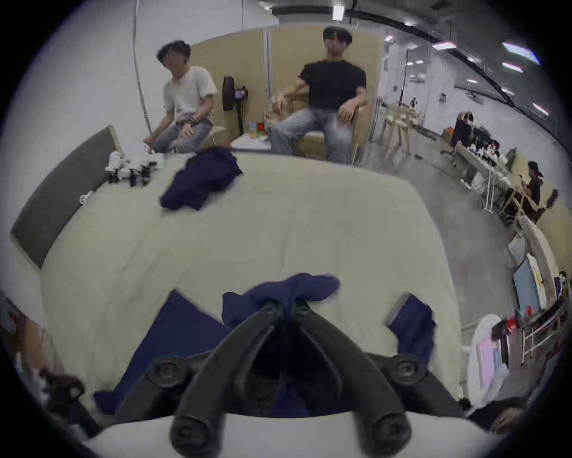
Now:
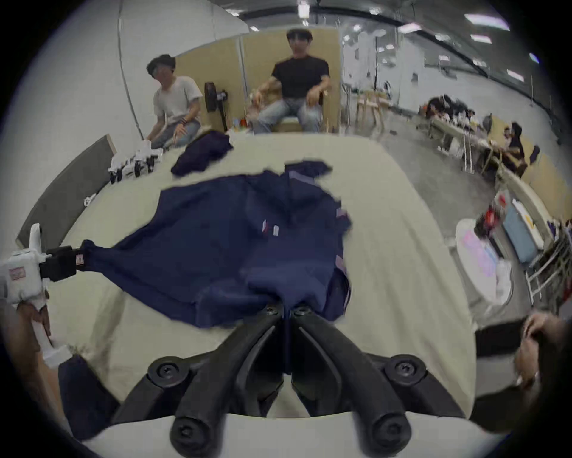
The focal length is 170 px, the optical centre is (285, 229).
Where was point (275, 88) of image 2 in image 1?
[301, 93]
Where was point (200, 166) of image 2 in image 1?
[195, 200]
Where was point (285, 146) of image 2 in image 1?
[308, 184]
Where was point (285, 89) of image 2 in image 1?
[314, 96]
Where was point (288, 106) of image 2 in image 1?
[314, 117]
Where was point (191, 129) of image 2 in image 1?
[198, 131]
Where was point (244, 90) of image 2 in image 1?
[266, 91]
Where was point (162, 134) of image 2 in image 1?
[170, 130]
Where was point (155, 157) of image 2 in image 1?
[154, 164]
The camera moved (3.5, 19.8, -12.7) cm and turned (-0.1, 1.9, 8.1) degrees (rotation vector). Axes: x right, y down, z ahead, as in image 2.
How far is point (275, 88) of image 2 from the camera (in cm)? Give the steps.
Match in image 1: (301, 93)
Lens distortion: too large to triangulate
Depth by eye ≈ 122.5 cm
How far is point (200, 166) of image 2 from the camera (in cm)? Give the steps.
Match in image 1: (195, 200)
Lens distortion: too large to triangulate
Depth by eye ≈ 57.4 cm
